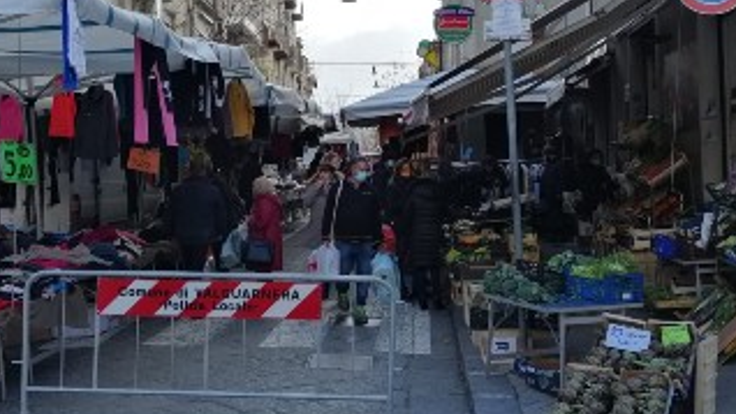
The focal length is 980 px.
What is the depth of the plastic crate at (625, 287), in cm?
734.8
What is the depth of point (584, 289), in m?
7.305
